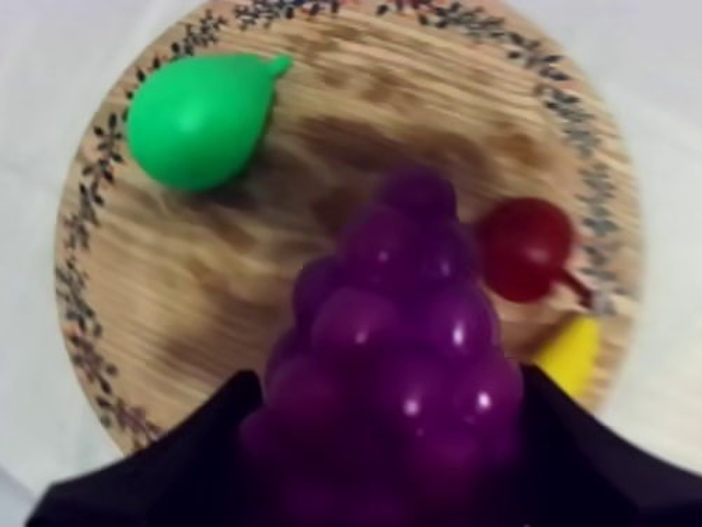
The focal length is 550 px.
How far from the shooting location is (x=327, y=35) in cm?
26.8

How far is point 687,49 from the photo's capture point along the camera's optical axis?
0.855 ft

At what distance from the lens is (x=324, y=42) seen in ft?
0.880

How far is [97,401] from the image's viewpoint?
0.845 feet

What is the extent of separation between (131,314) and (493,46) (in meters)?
0.231

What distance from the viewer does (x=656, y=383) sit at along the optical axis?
25.1 cm

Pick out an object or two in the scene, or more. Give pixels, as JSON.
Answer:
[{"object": "grapes", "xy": [398, 337]}]

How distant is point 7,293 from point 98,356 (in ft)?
0.261

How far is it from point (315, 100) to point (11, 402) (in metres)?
0.247

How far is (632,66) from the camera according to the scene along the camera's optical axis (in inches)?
10.32

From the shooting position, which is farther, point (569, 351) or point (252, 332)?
point (252, 332)

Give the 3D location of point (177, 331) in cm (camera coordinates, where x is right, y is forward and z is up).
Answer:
(-8.8, 26.5, -3.4)

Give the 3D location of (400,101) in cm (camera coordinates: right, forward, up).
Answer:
(2.4, 26.7, 8.2)

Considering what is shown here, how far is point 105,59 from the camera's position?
0.925ft

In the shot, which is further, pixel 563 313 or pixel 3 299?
pixel 3 299

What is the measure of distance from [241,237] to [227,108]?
0.070 metres

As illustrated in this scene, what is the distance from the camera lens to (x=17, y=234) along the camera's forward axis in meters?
0.279

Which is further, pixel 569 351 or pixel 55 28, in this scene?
pixel 55 28
